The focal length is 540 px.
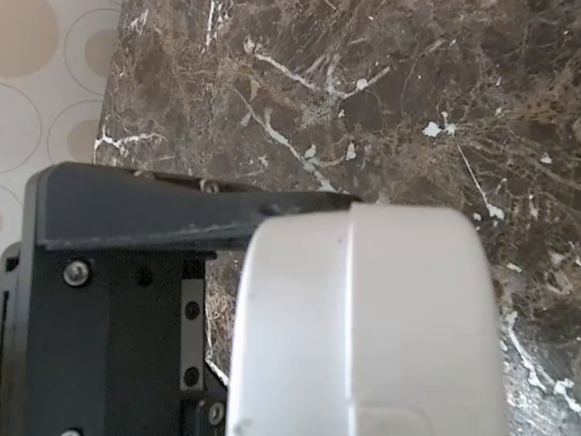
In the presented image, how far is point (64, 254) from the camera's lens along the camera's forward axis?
153mm

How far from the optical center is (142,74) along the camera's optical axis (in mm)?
588

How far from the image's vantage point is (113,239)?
5.56 inches

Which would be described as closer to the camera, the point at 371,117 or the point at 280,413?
the point at 280,413

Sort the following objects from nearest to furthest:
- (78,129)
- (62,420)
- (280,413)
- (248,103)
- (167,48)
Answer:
(280,413) < (62,420) < (248,103) < (167,48) < (78,129)

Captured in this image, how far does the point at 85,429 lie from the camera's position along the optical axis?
0.500 ft

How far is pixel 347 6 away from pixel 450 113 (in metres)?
0.11

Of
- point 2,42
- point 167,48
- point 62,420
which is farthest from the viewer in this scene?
point 2,42

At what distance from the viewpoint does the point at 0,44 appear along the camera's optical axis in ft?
2.17

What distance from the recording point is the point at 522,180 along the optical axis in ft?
0.77

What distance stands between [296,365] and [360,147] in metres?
0.25

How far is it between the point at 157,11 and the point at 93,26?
0.17 meters

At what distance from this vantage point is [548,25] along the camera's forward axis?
22.6cm

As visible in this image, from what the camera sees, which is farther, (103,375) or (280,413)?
(103,375)

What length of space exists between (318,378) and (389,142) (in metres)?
0.24

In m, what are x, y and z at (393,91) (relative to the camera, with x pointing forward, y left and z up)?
(0.301, -0.061, 0.068)

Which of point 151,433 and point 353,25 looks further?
point 353,25

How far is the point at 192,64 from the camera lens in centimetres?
50.1

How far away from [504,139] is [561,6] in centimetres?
6.1

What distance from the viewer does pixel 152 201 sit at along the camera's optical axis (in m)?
0.14

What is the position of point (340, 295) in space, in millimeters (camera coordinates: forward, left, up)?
(82, -8, -10)

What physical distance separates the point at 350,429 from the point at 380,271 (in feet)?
0.07

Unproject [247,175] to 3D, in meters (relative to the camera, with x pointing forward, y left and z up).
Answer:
(0.418, 0.029, 0.032)
